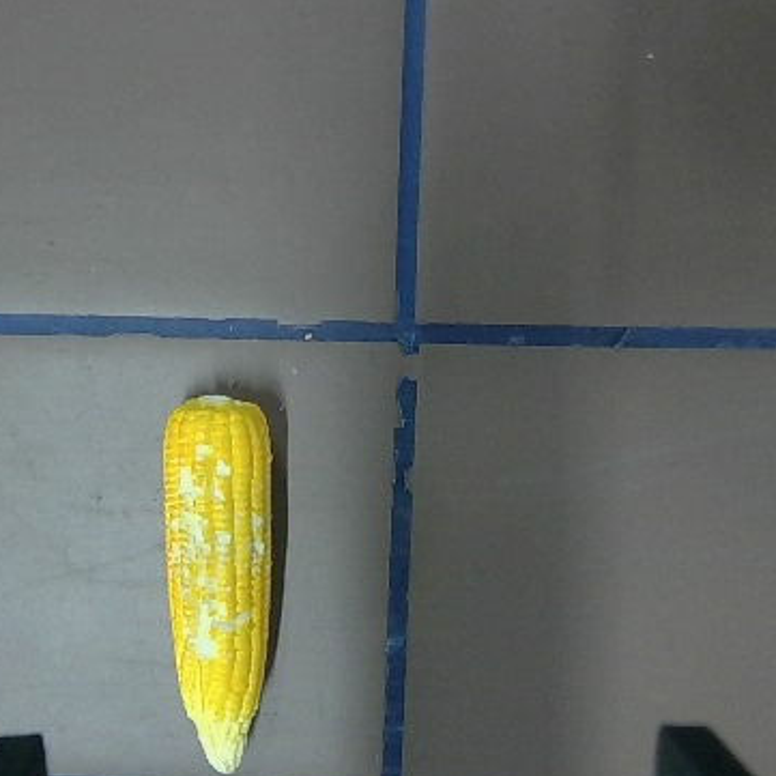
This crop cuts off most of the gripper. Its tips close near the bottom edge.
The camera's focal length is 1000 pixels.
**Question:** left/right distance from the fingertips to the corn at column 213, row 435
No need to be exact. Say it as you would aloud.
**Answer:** Left: four centimetres.

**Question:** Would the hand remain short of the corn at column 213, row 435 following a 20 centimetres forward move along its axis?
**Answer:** Yes.

